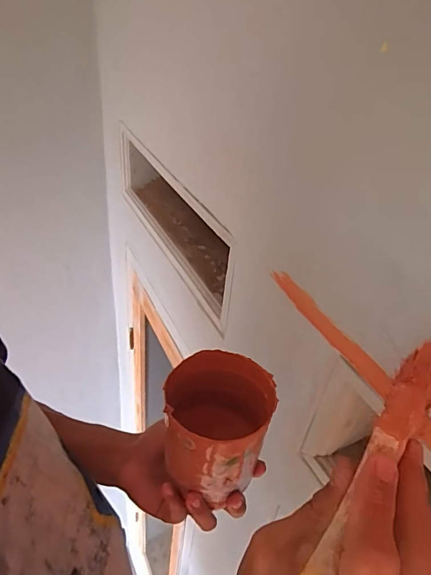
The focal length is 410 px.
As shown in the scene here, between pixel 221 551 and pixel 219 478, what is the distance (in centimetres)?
59.6

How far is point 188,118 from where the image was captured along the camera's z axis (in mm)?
1019

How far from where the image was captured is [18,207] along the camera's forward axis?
0.943 meters

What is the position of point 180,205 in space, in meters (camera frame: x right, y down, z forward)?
(-0.068, -0.159, 0.796)

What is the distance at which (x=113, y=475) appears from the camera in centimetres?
42.0

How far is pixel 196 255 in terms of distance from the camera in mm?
682

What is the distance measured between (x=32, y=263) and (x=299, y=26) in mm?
775

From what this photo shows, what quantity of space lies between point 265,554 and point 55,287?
3.204 ft

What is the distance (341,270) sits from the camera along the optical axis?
551 mm

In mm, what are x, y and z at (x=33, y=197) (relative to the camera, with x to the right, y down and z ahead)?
(-417, -206, 943)

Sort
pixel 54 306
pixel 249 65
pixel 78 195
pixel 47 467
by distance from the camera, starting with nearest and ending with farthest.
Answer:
pixel 47 467 → pixel 249 65 → pixel 78 195 → pixel 54 306

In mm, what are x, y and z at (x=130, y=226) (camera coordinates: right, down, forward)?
(-189, -135, 910)

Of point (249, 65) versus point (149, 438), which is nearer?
point (149, 438)

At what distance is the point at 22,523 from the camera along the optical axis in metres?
0.262

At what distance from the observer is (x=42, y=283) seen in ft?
3.435

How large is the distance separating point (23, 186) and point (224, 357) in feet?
2.538

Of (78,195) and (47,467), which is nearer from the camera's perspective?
(47,467)

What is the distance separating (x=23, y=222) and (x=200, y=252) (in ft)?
1.681

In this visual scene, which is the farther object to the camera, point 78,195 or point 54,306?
point 54,306

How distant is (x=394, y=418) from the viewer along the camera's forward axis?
197 mm

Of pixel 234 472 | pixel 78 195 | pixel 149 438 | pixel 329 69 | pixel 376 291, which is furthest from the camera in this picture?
pixel 78 195

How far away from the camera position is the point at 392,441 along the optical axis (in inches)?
7.53

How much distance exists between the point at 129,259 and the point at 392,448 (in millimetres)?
813
